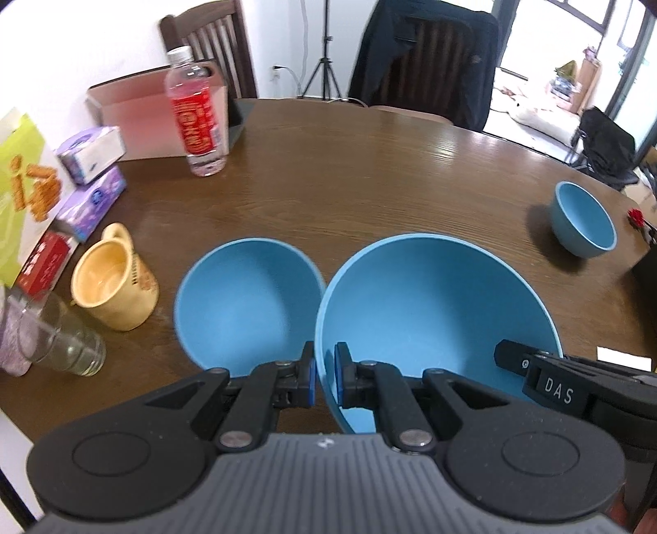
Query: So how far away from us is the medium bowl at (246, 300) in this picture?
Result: 34.1cm.
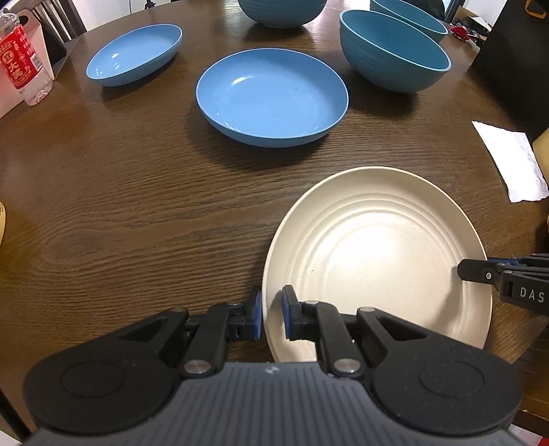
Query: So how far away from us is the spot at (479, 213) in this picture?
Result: 22.0cm.
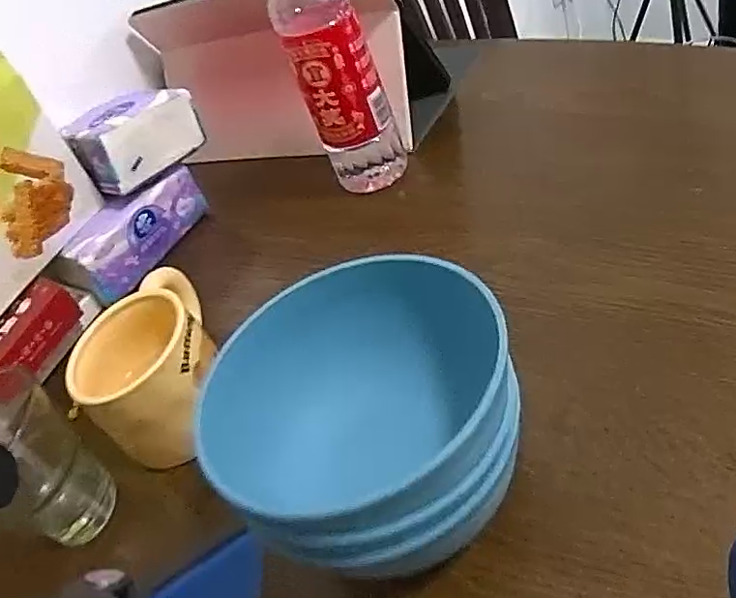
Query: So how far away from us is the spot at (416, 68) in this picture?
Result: 67.5cm.
